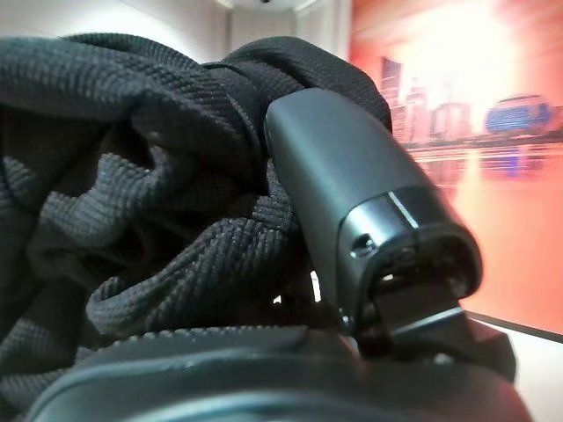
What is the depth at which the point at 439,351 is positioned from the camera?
0.171 feet

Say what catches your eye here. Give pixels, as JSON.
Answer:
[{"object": "black knit garment", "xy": [133, 202]}]
